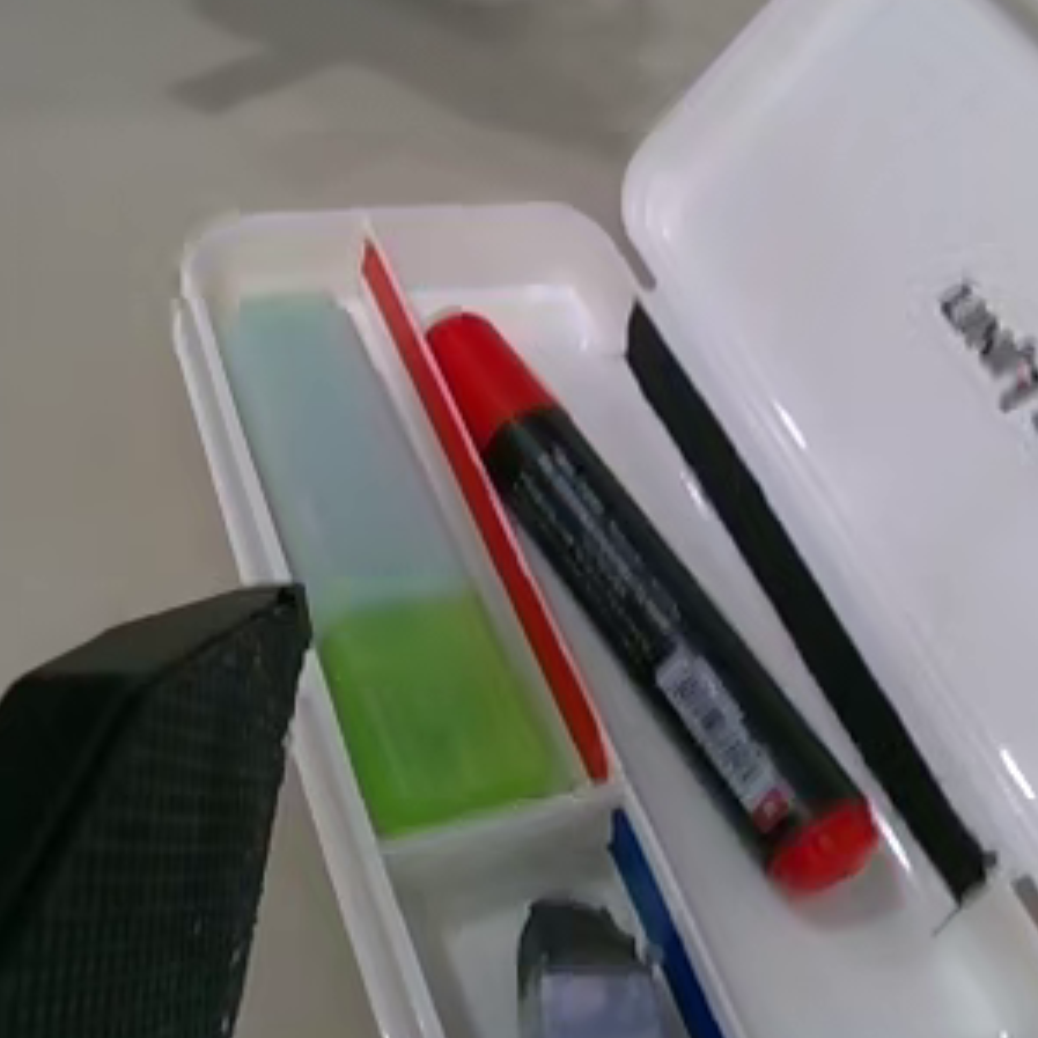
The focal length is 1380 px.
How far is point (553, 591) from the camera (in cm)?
25.3
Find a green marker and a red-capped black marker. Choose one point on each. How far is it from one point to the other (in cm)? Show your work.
Green marker: pixel (449, 737), depth ≈ 21.2 cm
Red-capped black marker: pixel (748, 744), depth ≈ 22.4 cm
Difference across the image ≈ 4.7 cm
Depth difference = 22.4 − 21.2 = 1.2 cm
Straight-line distance = √(difference across the image² + depth difference²) = √(4.7² + 1.2²) = 4.9 cm
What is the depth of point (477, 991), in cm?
20.1
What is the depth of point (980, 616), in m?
0.250
